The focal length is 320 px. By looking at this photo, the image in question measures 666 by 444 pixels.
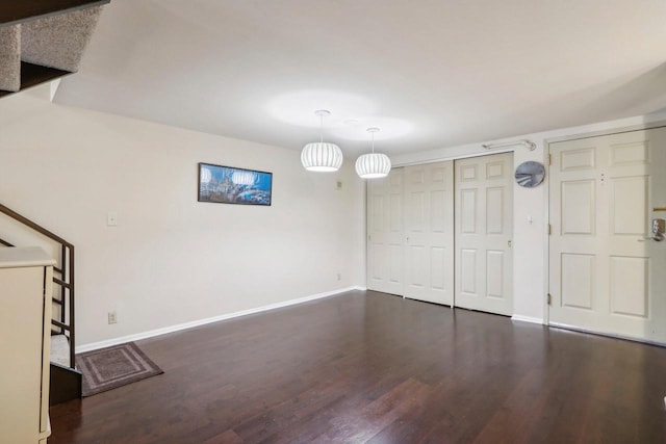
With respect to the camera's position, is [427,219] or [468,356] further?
[427,219]

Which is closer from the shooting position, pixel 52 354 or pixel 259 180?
pixel 52 354

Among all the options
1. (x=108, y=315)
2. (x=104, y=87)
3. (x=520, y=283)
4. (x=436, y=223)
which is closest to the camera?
(x=104, y=87)

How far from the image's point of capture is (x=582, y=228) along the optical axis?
3479 millimetres

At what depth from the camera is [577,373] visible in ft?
8.19

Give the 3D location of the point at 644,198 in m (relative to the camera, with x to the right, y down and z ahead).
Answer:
(3.04, -0.23, 3.15)

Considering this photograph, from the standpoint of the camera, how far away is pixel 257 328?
3.54m

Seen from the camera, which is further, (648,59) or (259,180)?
(259,180)

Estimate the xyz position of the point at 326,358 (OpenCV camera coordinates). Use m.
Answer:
(-0.06, 1.17, 2.77)

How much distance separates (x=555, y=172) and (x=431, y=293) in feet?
7.19

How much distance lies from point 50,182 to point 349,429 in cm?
303

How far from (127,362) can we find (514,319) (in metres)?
4.06

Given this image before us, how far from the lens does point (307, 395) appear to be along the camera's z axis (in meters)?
2.18

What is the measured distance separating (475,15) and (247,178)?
3072 mm

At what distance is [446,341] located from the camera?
317 centimetres

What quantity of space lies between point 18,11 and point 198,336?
9.84ft

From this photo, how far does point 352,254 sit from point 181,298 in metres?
2.83

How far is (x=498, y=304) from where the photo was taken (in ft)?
13.4

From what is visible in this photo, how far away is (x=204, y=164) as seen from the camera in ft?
12.0

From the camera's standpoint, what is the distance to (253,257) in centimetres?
414

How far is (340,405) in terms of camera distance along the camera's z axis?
2070mm

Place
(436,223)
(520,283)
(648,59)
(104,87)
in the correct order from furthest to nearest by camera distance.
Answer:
(436,223), (520,283), (104,87), (648,59)

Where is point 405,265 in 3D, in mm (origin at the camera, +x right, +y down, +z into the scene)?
(1111, 671, 4957)
